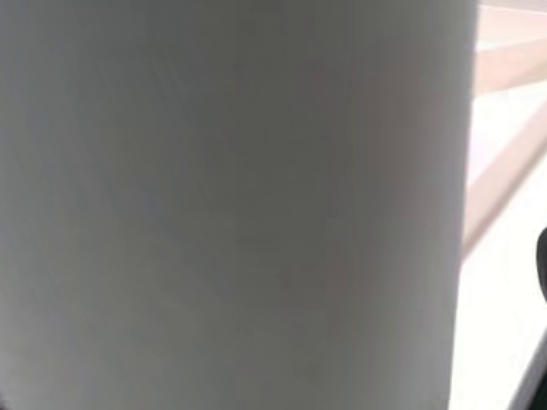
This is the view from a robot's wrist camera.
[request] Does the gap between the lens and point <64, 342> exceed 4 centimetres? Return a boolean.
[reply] True
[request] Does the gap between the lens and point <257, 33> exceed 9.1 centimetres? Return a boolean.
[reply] False
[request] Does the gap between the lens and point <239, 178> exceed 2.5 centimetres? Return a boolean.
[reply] True
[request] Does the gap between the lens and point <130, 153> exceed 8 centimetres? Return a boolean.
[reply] False
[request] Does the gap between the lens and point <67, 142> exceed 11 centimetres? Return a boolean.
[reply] False
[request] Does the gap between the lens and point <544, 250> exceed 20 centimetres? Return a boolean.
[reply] False
